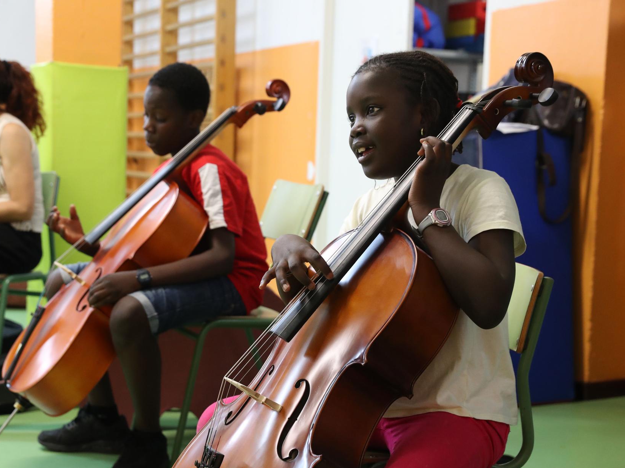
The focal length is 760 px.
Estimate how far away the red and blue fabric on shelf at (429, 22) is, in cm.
369.3
